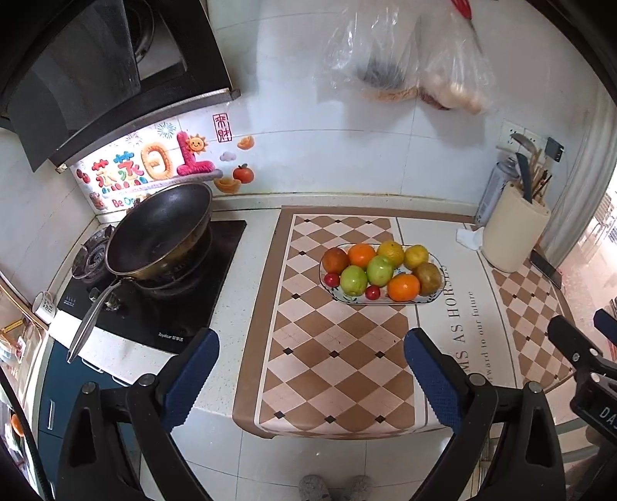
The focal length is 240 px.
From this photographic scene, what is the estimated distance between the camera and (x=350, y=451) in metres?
0.809

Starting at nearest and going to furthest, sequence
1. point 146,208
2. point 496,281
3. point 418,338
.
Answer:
point 418,338
point 496,281
point 146,208

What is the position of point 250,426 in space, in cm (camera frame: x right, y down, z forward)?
(-10.4, 28.9, 33.1)

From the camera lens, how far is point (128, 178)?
1.999 ft

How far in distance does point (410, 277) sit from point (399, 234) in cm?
20.1

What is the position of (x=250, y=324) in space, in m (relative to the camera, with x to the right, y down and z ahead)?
(-0.117, 0.124, 0.446)

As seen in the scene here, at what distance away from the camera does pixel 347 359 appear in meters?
0.390

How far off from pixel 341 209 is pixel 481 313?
1.517 feet

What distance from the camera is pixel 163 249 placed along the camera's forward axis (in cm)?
53.2

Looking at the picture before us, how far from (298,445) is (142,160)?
129.5 cm

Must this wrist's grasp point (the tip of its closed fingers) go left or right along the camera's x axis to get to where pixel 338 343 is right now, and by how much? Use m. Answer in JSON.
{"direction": "right", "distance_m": 0.052}

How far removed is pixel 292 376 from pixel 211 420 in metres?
0.937

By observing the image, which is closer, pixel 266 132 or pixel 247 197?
pixel 266 132

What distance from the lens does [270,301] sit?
0.480 m

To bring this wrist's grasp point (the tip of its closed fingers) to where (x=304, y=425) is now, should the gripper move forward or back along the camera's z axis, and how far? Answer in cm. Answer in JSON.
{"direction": "forward", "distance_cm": 18.7}

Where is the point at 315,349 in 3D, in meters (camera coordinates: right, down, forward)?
(0.010, 0.159, 0.407)

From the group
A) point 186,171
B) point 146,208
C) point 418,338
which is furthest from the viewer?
point 186,171

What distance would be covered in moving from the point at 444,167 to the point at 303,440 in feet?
3.930

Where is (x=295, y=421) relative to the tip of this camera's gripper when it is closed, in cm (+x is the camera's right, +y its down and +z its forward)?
(-2.3, 22.5, 19.2)

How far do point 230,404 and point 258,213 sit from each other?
20.21 inches

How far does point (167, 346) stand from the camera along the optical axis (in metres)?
0.407

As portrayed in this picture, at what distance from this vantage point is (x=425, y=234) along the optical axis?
0.582 m

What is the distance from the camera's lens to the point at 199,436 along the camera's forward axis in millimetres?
856

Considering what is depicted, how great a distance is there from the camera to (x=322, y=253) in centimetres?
55.8

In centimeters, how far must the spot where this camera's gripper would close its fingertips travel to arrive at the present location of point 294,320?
32.8

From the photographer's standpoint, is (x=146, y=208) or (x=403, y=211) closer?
(x=146, y=208)

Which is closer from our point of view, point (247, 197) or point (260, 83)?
point (260, 83)
